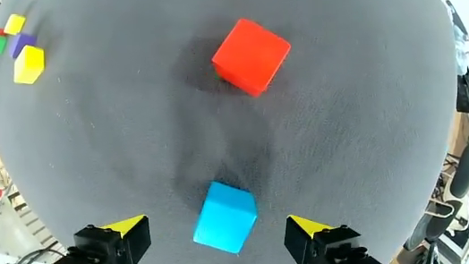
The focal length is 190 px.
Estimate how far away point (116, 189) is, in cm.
13.5
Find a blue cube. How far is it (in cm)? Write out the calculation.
Position in the image: (225, 216)
Endpoints: (201, 209), (252, 228)
Apparent size = √((252 − 201)² + (228 − 209)²) = 54 px
Actual size ≈ 2.9 cm
Distance = focal length × actual size ÷ apparent size = 190 × 2.9 ÷ 54 = 10.2 cm
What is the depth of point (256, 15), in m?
0.104
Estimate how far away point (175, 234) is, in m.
0.138
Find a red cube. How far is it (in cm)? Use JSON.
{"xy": [251, 56], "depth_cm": 8.2}
